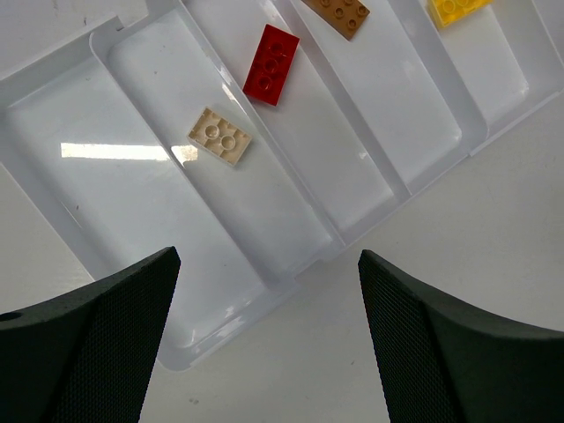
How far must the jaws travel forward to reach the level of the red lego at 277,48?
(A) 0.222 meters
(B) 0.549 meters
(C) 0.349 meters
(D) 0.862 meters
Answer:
(A) 0.222 meters
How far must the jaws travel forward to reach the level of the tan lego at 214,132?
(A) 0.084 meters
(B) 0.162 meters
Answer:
(B) 0.162 meters
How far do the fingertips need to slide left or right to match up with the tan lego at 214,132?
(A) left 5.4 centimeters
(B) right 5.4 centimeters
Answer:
(A) left 5.4 centimeters
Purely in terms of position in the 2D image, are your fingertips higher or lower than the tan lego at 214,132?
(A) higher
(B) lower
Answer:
(B) lower
